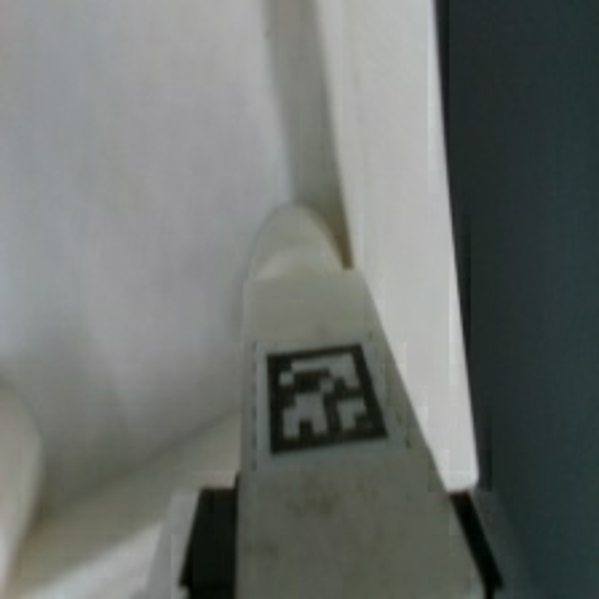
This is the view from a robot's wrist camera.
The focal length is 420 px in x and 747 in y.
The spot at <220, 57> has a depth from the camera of 5.2 in.
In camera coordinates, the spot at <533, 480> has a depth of 6.7 in.
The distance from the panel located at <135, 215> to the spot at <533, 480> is 6.4 in.
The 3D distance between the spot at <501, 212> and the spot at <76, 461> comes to 6.4 in.
